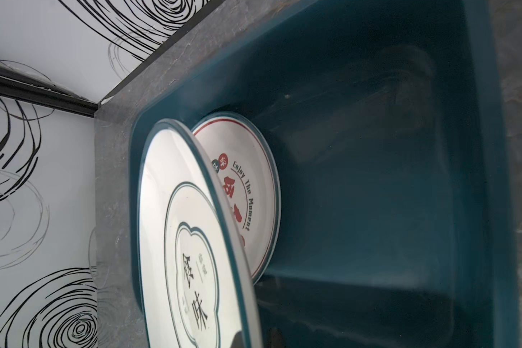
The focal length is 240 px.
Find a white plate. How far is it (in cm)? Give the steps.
Position in the image: (232, 141)
Opposite edges: (220, 112), (274, 247)
Apparent size = sqrt((274 - 220)^2 + (247 - 112)^2) = 145 px
True size ≈ 15.4 cm
Depth = focal length * true size / apparent size = 240 * 15.4 / 145 = 25.5 cm
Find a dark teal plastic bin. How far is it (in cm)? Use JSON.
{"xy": [363, 81], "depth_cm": 19.8}
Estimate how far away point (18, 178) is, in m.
0.559
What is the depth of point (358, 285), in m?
0.199
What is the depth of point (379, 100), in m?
0.190
